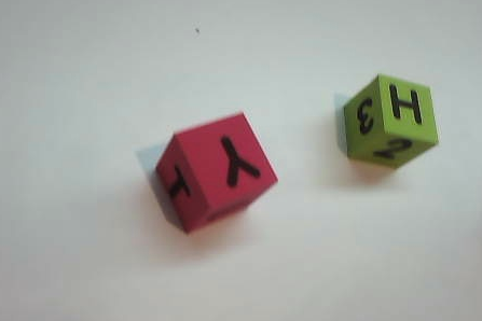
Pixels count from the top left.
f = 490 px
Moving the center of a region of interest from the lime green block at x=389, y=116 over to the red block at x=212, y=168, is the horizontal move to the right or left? left
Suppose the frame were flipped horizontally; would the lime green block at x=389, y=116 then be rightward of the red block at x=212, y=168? no
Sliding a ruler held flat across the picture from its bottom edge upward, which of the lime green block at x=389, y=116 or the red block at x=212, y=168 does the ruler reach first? the red block
